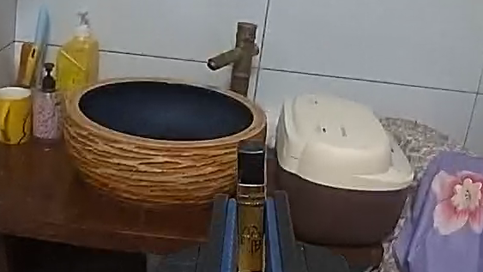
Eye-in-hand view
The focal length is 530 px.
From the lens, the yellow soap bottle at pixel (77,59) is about 44 inches away.
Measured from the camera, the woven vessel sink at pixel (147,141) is 32 inches away.
